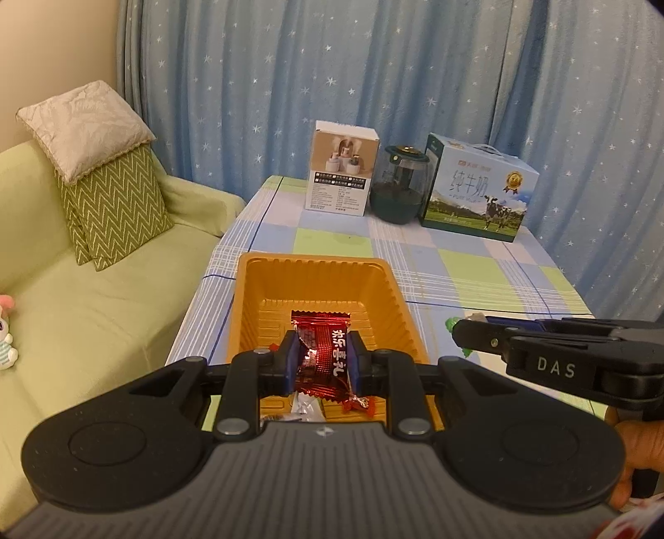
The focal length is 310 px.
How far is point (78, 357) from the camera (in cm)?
60.0
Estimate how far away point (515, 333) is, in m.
0.140
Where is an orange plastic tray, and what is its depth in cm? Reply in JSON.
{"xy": [275, 285], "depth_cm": 43.3}
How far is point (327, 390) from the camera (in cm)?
13.4
